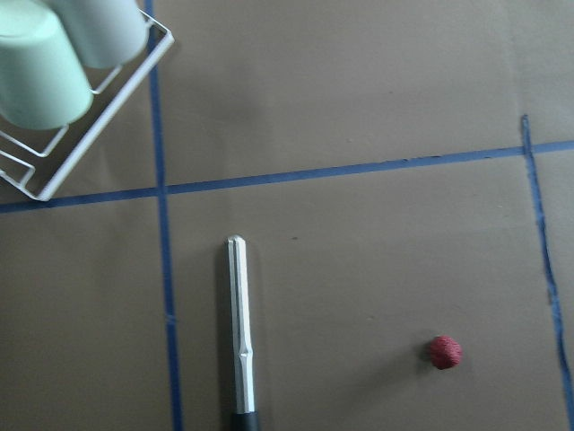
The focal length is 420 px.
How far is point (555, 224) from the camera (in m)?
0.445
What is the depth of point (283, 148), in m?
0.449
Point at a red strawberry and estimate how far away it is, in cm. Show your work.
Pixel: (445, 351)
Edges: (430, 357), (460, 346)
Size in the image = sqrt((460 - 430)^2 + (357 - 346)^2) = 32 px
Real size ≈ 3.1 cm
Distance = focal length * real size / size in the image = 420 * 3.1 / 32 = 40.7 cm
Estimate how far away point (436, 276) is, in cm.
43.6
